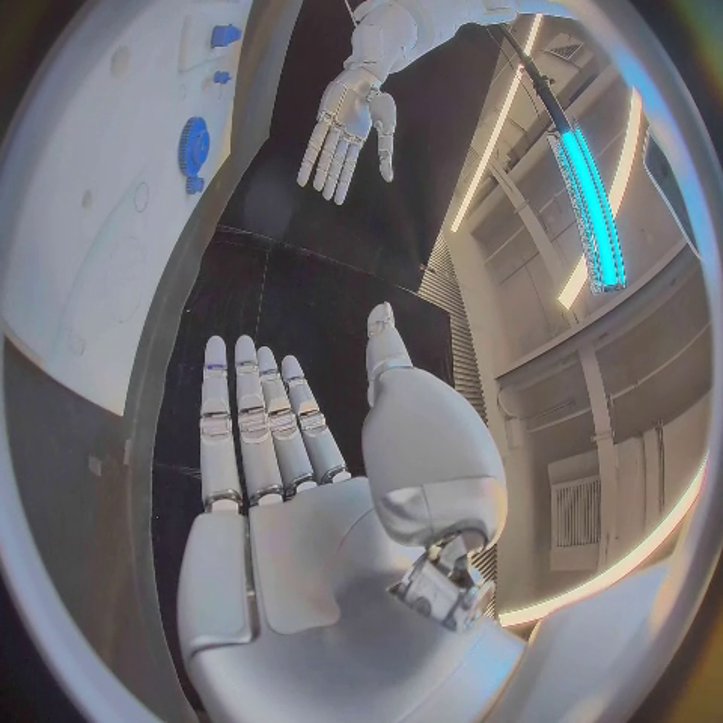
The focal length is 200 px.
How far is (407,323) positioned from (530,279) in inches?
77.10

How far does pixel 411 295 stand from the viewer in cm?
119.4

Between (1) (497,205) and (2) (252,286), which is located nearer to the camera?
(2) (252,286)

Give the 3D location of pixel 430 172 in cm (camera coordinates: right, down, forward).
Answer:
(38.9, -78.2, 83.4)

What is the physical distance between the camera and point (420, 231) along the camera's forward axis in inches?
40.84

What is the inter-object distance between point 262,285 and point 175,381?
45.4cm

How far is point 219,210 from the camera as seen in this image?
30.9 cm

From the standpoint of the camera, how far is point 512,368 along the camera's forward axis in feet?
4.978

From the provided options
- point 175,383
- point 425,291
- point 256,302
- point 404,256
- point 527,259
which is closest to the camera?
point 175,383

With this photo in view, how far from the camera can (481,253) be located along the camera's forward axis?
2327 millimetres

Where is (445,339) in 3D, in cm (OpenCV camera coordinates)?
(58.8, -11.3, 124.1)

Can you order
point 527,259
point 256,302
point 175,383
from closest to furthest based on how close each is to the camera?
point 175,383 → point 256,302 → point 527,259

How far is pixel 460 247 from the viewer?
2034 mm

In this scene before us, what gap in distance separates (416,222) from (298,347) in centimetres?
83.3

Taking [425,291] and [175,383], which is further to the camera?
[425,291]

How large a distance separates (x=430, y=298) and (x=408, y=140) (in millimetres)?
855

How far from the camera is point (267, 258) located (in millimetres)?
814

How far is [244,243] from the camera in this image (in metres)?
0.774

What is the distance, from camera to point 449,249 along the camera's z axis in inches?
72.87

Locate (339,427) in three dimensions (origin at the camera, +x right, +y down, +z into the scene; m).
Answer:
(-0.059, 0.207, 0.780)

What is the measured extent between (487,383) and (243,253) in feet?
5.905

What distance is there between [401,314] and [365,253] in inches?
13.06

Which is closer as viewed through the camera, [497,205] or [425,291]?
[425,291]
